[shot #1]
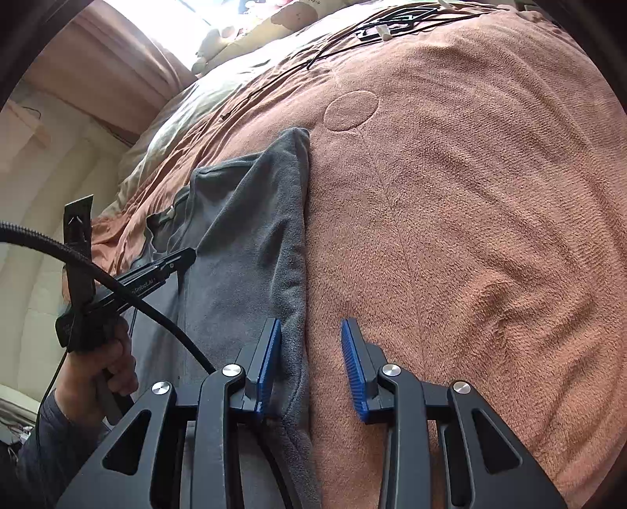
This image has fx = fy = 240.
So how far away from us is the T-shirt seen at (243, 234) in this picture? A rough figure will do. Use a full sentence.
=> The depth of the T-shirt seen at (243, 234) is 0.19 meters.
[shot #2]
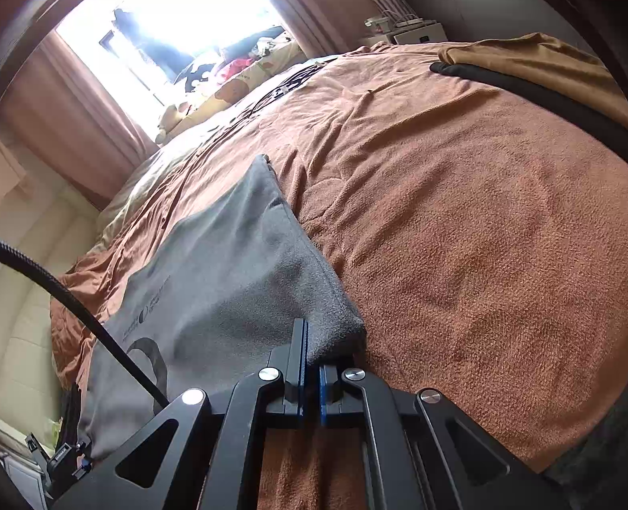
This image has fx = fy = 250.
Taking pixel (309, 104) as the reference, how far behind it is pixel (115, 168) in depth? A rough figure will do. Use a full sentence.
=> Behind pixel (309, 104), at a greater camera distance, sits pixel (115, 168), by 0.74 meters.
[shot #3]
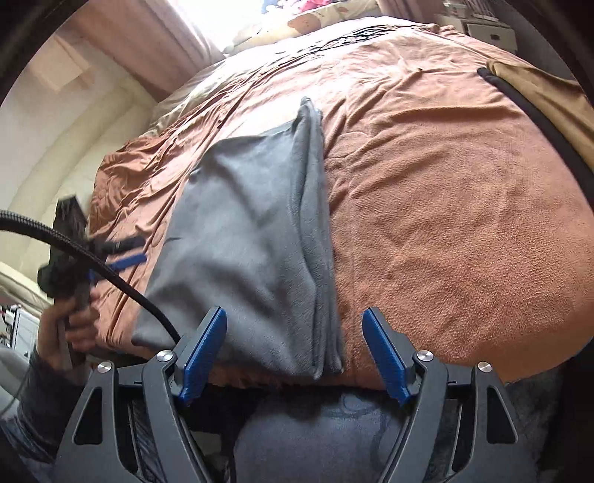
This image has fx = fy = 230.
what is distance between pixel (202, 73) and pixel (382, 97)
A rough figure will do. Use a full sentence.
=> Pixel (382, 97) lies at a distance from pixel (202, 73) of about 1.44 meters.
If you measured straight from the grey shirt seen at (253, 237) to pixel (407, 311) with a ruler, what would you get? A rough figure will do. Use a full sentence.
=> The segment joining the grey shirt seen at (253, 237) and pixel (407, 311) has a length of 0.17 meters.
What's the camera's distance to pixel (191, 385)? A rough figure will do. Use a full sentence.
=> Pixel (191, 385) is at a depth of 0.07 meters.
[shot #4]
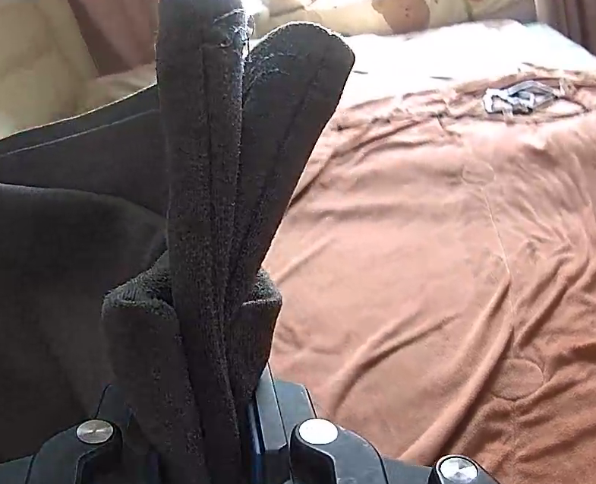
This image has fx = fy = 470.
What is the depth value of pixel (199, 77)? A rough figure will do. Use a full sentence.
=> The range from the camera to pixel (199, 77) is 0.08 meters.
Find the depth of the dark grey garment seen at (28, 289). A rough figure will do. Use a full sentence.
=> The picture puts the dark grey garment seen at (28, 289) at a depth of 0.15 meters.
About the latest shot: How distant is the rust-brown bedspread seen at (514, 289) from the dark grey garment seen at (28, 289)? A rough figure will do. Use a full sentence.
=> Measured in 3D, the distance from the dark grey garment seen at (28, 289) to the rust-brown bedspread seen at (514, 289) is 0.46 meters.
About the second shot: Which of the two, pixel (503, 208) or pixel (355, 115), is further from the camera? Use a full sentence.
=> Comparing how far pixel (503, 208) and pixel (355, 115) are from the camera, the farther is pixel (355, 115).
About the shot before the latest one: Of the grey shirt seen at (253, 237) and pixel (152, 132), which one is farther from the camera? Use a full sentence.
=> Of the two, pixel (152, 132) and the grey shirt seen at (253, 237), the farther is pixel (152, 132).
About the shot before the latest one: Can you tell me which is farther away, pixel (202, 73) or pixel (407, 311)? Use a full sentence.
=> Of pixel (202, 73) and pixel (407, 311), the more remote from the camera is pixel (202, 73).
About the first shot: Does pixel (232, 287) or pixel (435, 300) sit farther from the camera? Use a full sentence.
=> Of pixel (232, 287) and pixel (435, 300), the one farther from the camera is pixel (232, 287).
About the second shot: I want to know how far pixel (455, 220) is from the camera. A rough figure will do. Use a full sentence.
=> The range from the camera to pixel (455, 220) is 0.17 meters.
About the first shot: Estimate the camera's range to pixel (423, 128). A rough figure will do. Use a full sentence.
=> From the lens, pixel (423, 128) is about 0.14 meters away.
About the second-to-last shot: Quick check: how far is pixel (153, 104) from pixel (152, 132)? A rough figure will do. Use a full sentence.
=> Taking depth into account, pixel (153, 104) and pixel (152, 132) are 0.63 meters apart.
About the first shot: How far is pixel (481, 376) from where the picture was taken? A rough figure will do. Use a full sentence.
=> The camera is separated from pixel (481, 376) by 0.08 meters.
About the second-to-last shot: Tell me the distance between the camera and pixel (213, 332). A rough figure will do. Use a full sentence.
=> Pixel (213, 332) appears at a camera distance of 0.10 meters.
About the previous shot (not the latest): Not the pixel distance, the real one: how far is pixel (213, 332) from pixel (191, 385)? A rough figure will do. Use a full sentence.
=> Measured point to point, pixel (213, 332) and pixel (191, 385) are 0.03 meters apart.
